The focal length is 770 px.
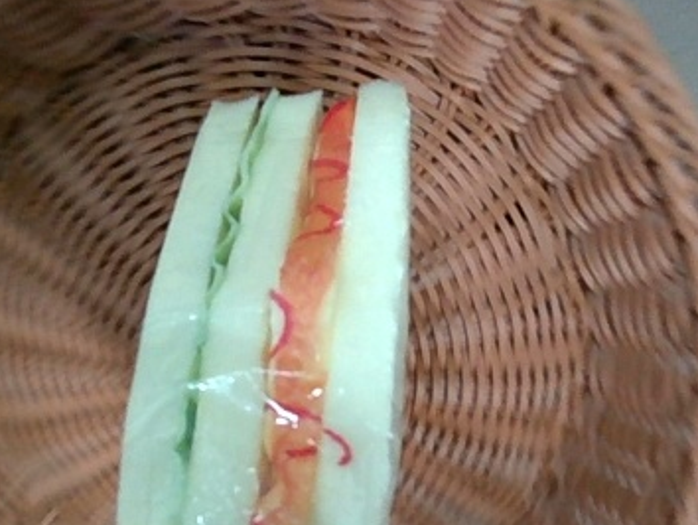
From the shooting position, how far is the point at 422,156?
0.24m

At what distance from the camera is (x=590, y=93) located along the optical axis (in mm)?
203

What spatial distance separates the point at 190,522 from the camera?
124 mm

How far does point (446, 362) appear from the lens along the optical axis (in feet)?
0.82

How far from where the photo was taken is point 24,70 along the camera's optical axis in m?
0.23

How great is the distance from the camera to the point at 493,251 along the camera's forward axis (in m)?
0.24

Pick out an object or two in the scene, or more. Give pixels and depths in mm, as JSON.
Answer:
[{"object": "basket", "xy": [594, 287], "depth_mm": 238}, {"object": "sandwich", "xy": [265, 502], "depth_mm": 126}]

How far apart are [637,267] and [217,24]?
0.14m

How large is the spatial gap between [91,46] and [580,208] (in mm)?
155

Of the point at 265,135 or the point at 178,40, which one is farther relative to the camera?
the point at 178,40

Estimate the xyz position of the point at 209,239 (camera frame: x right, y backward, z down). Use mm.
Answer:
(-28, -153, -4)

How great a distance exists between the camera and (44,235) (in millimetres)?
256

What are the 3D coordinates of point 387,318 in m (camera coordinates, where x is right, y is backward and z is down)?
(0.007, -0.143, 0.011)

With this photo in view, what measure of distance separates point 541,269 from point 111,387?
0.15 meters

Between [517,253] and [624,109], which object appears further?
[517,253]

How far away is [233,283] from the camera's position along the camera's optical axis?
145 mm

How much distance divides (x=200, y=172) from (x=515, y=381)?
13.6 cm

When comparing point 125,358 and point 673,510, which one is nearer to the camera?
point 673,510
